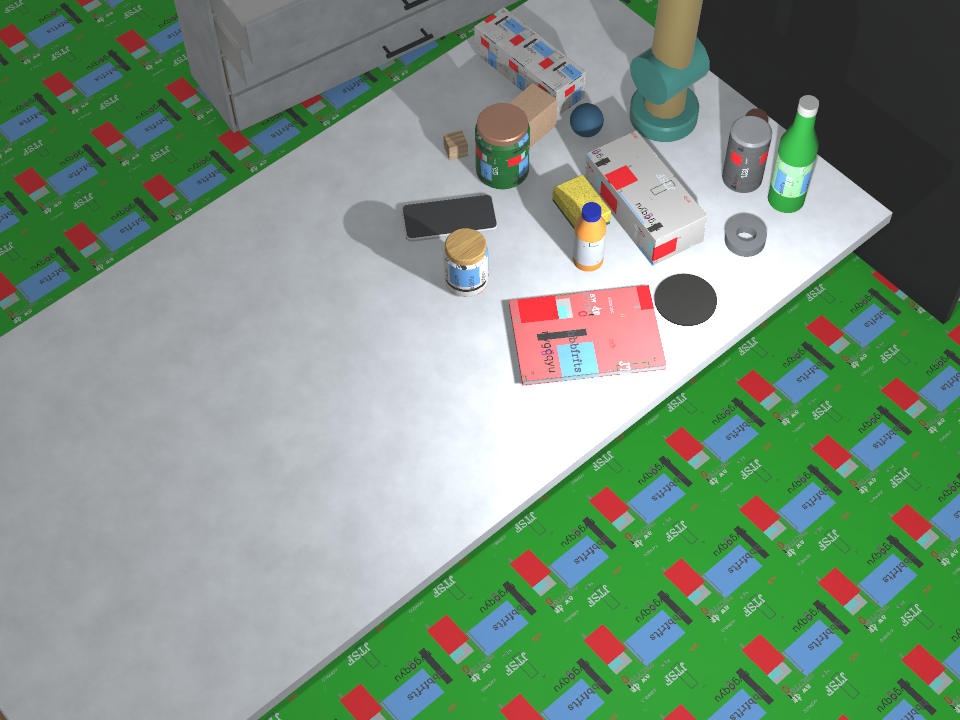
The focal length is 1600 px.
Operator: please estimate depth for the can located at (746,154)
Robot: Close to 2.53 metres.
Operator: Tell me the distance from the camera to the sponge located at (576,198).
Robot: Looks like 2.57 metres.
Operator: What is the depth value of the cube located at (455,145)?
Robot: 2.63 metres or so.
